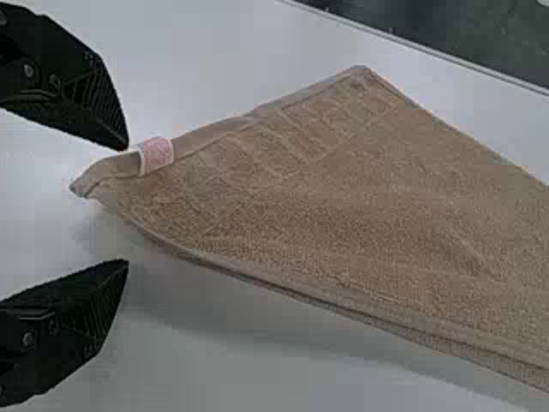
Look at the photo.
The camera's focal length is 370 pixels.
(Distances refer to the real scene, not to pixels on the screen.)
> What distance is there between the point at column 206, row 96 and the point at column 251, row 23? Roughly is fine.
That's roughly 7 inches.
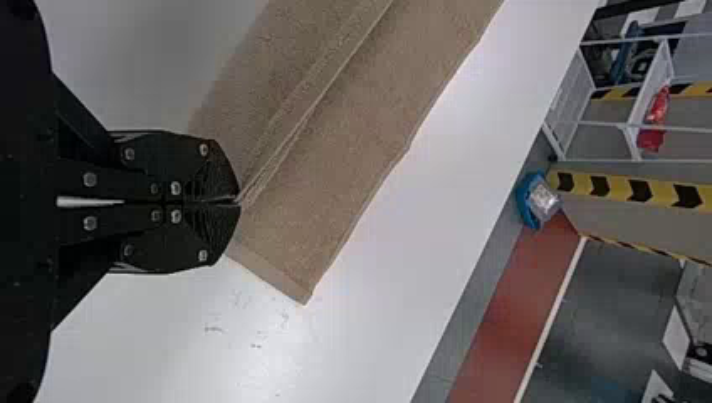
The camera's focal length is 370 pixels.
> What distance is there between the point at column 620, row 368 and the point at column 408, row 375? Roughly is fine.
That's roughly 188 inches.
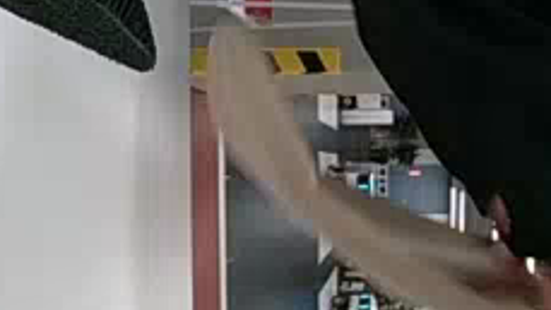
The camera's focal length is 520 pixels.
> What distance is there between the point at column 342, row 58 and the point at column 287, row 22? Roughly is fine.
That's roughly 10 inches.
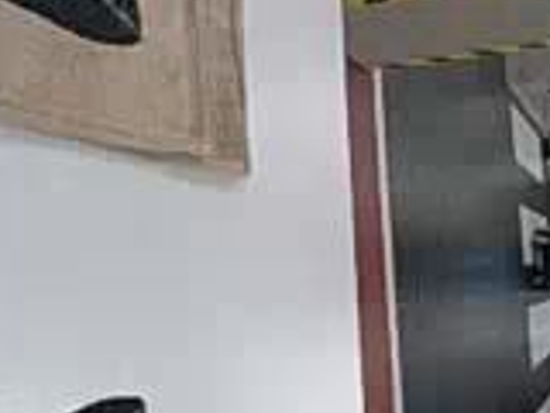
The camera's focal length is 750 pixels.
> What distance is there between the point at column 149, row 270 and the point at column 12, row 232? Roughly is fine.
That's roughly 3 inches.
